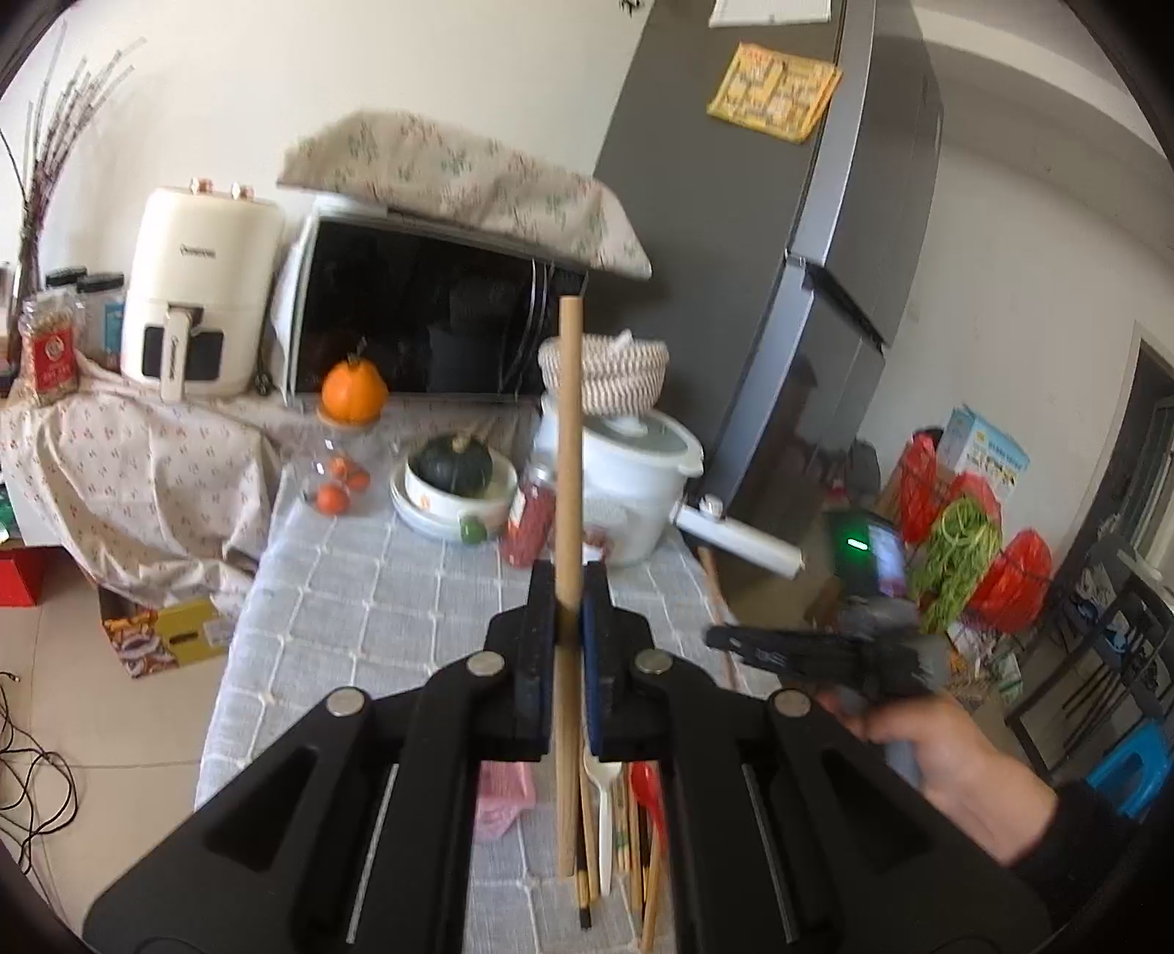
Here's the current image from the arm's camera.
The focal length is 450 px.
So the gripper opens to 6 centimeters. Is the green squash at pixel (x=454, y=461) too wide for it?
yes
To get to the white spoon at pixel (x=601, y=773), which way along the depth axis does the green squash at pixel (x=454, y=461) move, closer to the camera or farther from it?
closer
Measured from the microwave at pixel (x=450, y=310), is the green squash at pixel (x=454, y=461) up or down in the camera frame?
down
